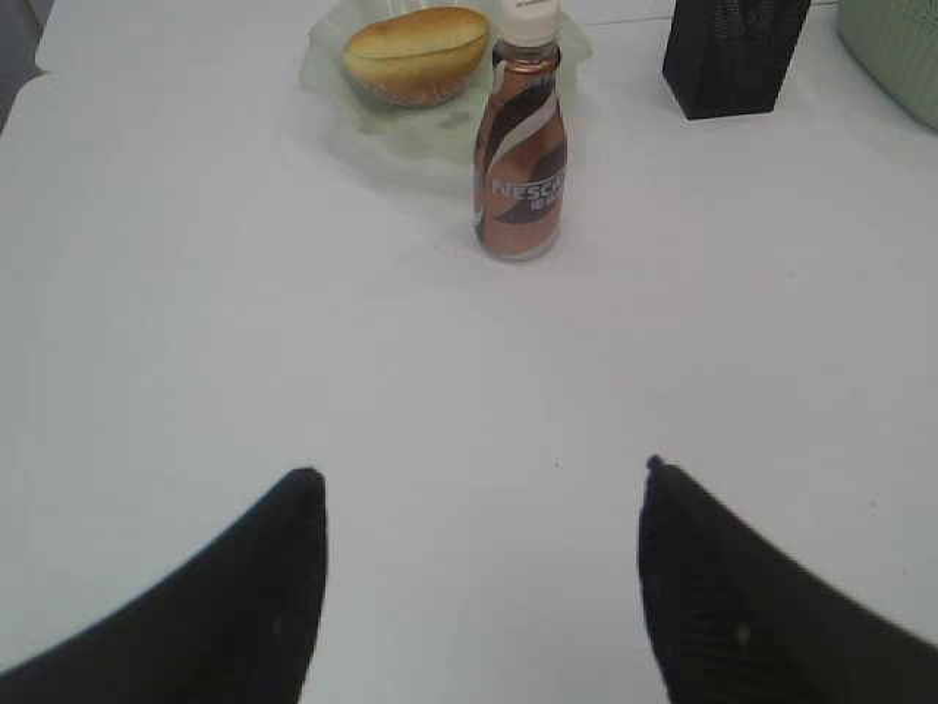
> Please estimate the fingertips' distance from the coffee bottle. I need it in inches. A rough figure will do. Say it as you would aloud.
Thirteen inches.
